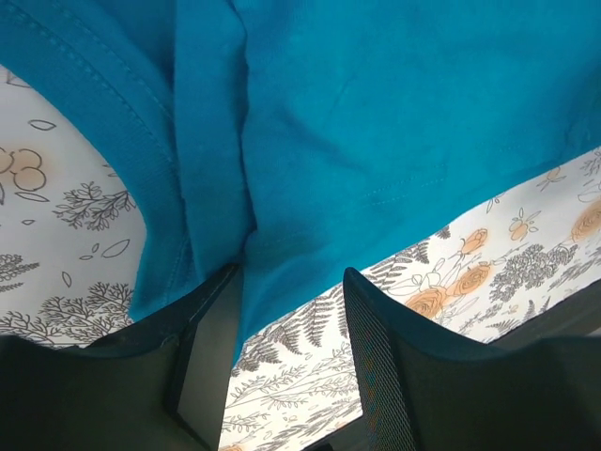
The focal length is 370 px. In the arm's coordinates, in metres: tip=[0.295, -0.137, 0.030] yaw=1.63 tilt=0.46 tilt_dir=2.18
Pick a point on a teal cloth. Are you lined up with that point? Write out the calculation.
Teal cloth: at (293, 140)
Spot straight below the gripper: (284, 264)
Gap right in the picture ≈ 0.005 m
Gap up in the picture ≈ 0.054 m
Picture right, in the arm's axes = (cos(yaw), sin(yaw)) = (cos(1.63), sin(1.63)) = (-0.059, 0.998)
Picture up, in the arm's axes = (-sin(yaw), cos(yaw)) = (-0.998, -0.059)
Move = gap right × picture right + gap up × picture up = 0.005 × (-0.059, 0.998) + 0.054 × (-0.998, -0.059) = (-0.054, 0.002) m
New position = tip + move = (0.295, -0.137) + (-0.054, 0.002) = (0.241, -0.135) m
Length of the move = √((-0.054)² + 0.002²) = 0.054 m
Lined up (within 0.02 m)? 0.054 ≥ 0.02, so no
